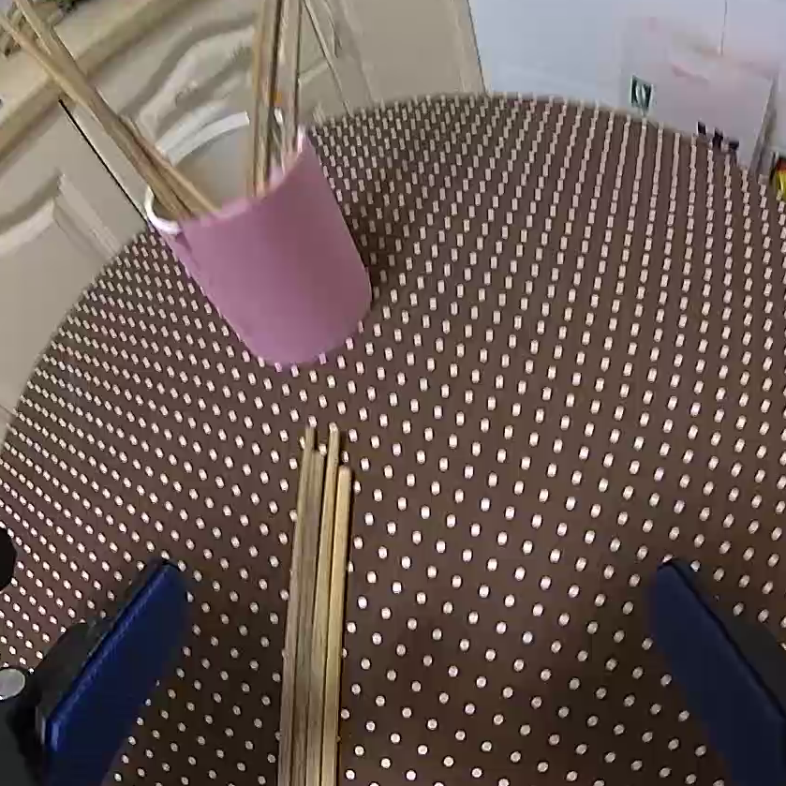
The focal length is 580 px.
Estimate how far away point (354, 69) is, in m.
0.870
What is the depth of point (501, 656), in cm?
21.7
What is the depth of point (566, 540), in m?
0.234
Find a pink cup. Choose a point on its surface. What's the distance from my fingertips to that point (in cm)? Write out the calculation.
Where the fingertips would meet: at (420, 565), depth: about 12.9 cm
Pink cup: at (278, 263), depth: about 24.1 cm
Forward = object depth - fingertip depth = 24.1 - 12.9 = 11.2 cm
Right of the fingertips: about -6.0 cm
Down from the fingertips: about -9.8 cm
Total distance = sqrt(forward^2 + right^2 + down^2) = sqrt(11.2^2 + (-6.0)^2 + (-9.8)^2) = 16.0 cm
